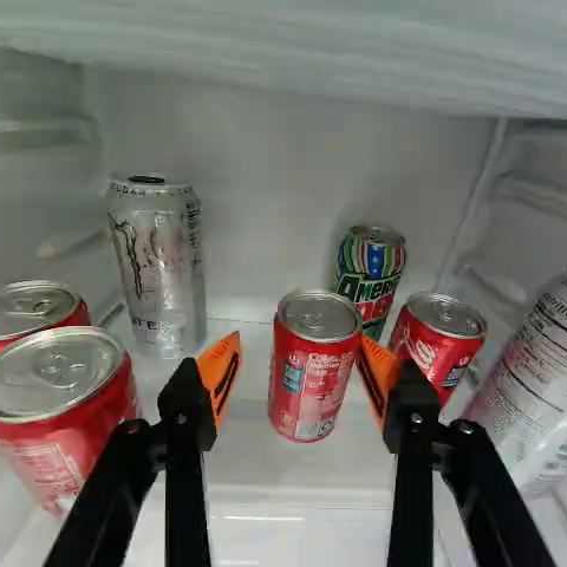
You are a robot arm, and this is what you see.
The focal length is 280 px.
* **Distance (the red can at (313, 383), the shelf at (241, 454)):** 8.8 centimetres.
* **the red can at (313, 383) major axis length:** 11.0 centimetres.
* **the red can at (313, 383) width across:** 5.2 centimetres.
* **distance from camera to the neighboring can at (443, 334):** 18.1 centimetres.
